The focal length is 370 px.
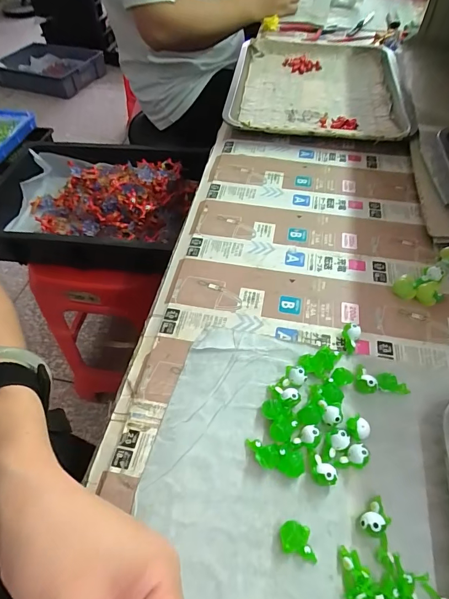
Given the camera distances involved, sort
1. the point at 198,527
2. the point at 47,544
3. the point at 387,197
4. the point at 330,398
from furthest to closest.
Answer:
the point at 387,197 > the point at 330,398 > the point at 198,527 > the point at 47,544

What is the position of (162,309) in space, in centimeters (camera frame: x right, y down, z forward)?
(-5.8, 0.9, 35.2)

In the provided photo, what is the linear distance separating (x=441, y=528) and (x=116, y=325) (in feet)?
3.768

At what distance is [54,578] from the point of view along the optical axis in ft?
0.465

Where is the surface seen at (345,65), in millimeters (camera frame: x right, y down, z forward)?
(213, -412, 653)

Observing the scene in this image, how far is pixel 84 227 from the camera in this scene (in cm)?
75.2

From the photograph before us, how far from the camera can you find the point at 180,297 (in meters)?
0.356

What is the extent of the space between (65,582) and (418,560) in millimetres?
207

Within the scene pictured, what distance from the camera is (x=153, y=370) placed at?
310mm

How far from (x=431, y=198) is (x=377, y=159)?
10.1 centimetres

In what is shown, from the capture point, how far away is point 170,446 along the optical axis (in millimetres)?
271

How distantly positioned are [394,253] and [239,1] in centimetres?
64.1

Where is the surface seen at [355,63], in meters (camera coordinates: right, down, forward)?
(0.230, -0.416, 0.653)

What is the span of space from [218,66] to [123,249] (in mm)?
603

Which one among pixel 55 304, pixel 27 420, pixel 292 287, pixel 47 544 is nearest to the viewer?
pixel 47 544

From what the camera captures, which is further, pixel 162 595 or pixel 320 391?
pixel 320 391

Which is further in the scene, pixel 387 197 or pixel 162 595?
pixel 387 197

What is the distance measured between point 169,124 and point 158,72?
5.32 inches

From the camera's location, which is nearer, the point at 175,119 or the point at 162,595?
the point at 162,595

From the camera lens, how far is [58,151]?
887 mm

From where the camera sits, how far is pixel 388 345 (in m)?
0.321

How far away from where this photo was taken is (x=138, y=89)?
100.3cm

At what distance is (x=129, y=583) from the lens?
15.1cm
